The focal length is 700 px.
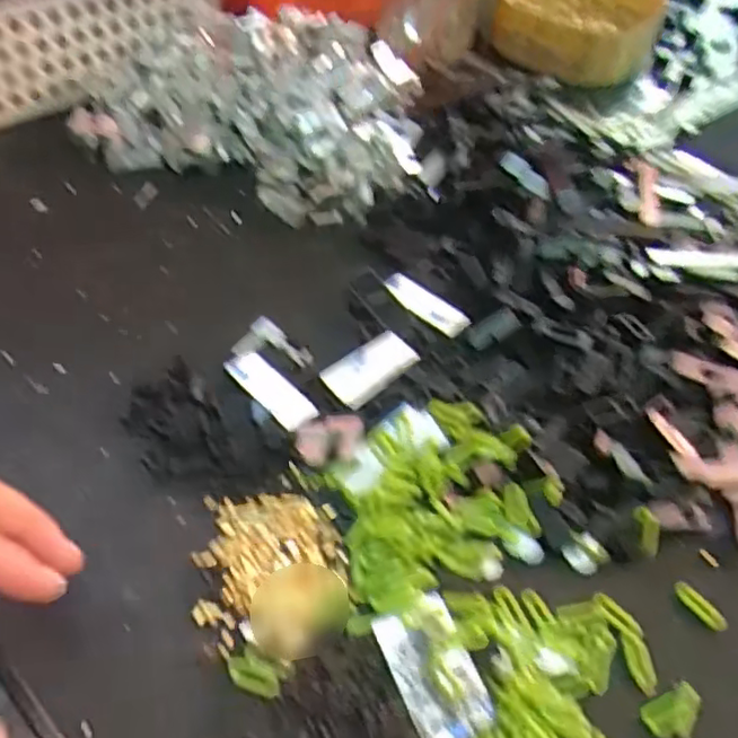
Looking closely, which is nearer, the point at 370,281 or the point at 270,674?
the point at 270,674

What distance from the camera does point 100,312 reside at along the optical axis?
1.361 ft

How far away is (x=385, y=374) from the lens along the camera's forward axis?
37.7 cm

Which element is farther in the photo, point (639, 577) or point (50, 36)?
point (50, 36)

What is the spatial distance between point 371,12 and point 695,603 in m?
0.554

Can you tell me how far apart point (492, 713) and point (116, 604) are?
15.9cm

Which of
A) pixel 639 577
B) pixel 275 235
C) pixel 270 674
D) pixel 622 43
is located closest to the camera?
pixel 270 674

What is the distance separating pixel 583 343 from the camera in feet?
1.268

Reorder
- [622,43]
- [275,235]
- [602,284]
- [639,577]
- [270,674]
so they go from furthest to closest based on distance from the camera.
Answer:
1. [622,43]
2. [275,235]
3. [602,284]
4. [639,577]
5. [270,674]

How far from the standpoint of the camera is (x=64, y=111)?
1.670 ft

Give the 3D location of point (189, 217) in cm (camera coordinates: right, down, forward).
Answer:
(-11.9, -10.0, 46.4)

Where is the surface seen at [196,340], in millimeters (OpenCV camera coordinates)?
(-95, -16, 389)

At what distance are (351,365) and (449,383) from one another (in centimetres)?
5.4

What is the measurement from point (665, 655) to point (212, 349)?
265 mm

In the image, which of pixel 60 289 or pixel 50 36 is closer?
pixel 60 289

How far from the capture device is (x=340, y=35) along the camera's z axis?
51.1cm

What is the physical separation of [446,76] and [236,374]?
0.341 meters

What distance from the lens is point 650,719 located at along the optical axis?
27.7 cm

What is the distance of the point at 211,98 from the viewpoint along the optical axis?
0.481 meters

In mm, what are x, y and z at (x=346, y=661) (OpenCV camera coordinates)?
(-9, 116, 279)

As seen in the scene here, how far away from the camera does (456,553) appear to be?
12.32 inches

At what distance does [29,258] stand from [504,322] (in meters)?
0.290

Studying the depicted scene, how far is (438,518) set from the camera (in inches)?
12.53
